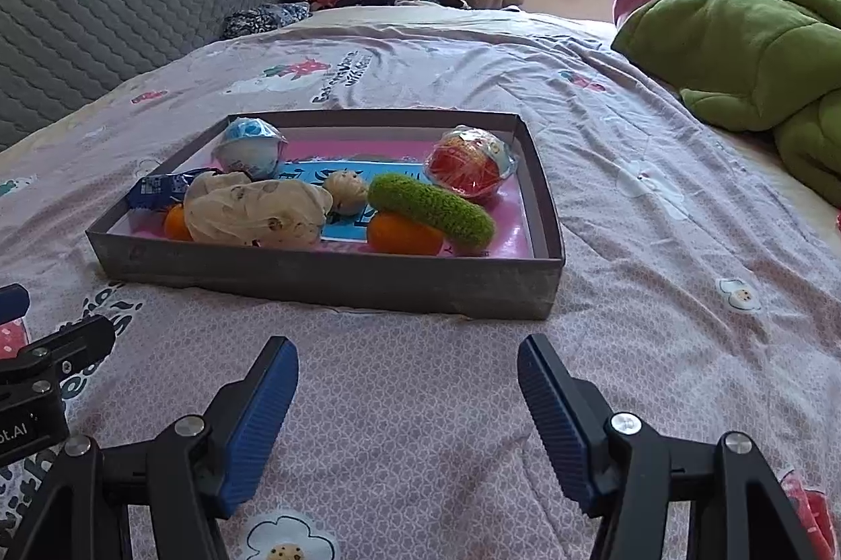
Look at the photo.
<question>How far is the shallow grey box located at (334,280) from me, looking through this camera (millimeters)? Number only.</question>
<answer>204</answer>
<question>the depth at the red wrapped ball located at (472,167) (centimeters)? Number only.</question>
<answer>25.5</answer>
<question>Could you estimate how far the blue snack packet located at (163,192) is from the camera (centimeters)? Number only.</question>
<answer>25.9</answer>
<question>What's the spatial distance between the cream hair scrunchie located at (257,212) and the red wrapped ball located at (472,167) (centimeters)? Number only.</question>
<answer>13.3</answer>
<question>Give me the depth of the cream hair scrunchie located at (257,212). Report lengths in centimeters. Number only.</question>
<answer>19.6</answer>
